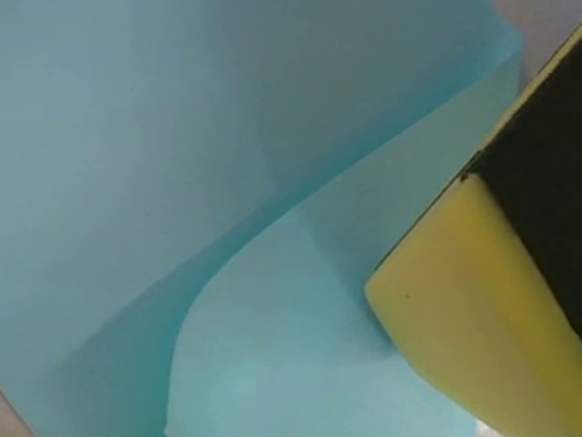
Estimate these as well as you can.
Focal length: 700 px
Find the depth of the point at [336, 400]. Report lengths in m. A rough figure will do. 0.10 m.
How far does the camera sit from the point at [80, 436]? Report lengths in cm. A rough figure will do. 9 cm.
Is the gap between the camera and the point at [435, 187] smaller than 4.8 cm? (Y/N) N.
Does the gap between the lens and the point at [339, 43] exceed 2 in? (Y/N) Y.
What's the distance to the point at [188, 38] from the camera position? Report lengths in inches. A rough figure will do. 4 in.
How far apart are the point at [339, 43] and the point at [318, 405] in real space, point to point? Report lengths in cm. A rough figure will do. 5 cm.
